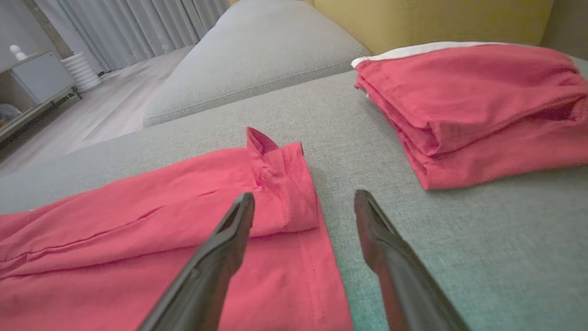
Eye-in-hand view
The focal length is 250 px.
whats closer to the camera pixel (x=347, y=238) or pixel (x=390, y=153)
Answer:
Pixel (x=347, y=238)
I'm checking: pixel (x=96, y=25) further than 700 centimeters from the camera?
Answer:
Nope
Pixel (x=347, y=238) to pixel (x=96, y=25), how far?
Answer:
420.5 centimeters
Can you measure pixel (x=464, y=62) to pixel (x=390, y=153)?
Answer:
9.8 centimeters
I'm trying to figure out if pixel (x=256, y=178) or pixel (x=464, y=62) is closer to the camera. Which?
Answer:
Pixel (x=256, y=178)
depth from camera for pixel (x=579, y=222)
Answer:
11.9 centimeters
Depth to pixel (x=304, y=179), please.
Answer:
16.1 centimeters
how far is it pixel (x=304, y=179) to pixel (x=579, y=222)
Answer:
15.3 centimeters
